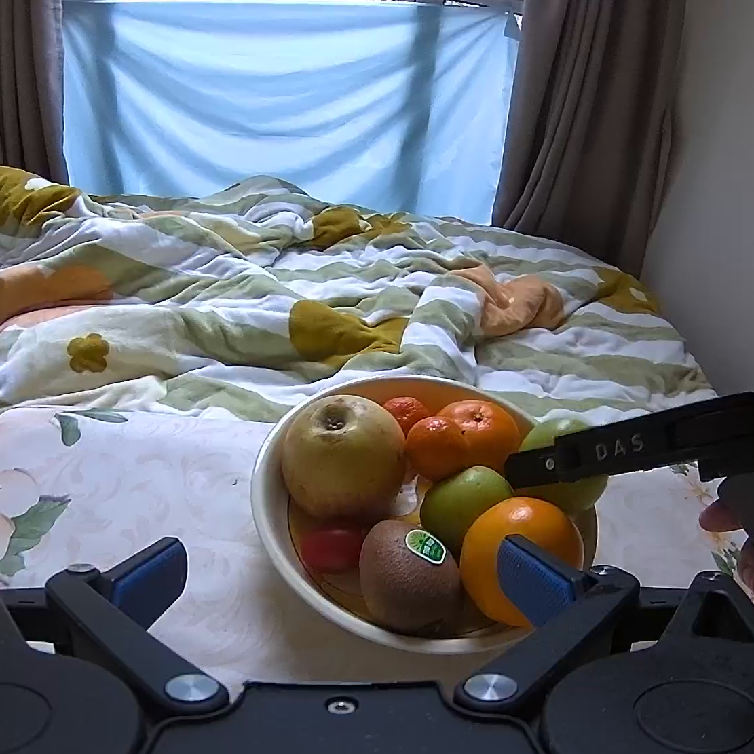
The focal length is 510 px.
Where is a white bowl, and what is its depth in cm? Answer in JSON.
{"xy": [436, 392], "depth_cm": 34.4}
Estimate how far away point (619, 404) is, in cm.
66.2
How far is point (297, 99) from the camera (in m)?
1.192
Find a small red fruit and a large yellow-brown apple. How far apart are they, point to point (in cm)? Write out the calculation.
Small red fruit: pixel (331, 548), depth ≈ 25.0 cm
Large yellow-brown apple: pixel (342, 454), depth ≈ 25.7 cm
Offset in the image plane ≈ 4.8 cm
Depth offset = 25.7 − 25.0 = 0.7 cm
Total distance = √(offset in the image plane² + depth offset²) = √(4.8² + 0.7²) = 4.9 cm
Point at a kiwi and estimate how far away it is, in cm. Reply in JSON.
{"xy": [410, 594], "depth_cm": 21.3}
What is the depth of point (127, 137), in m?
1.234
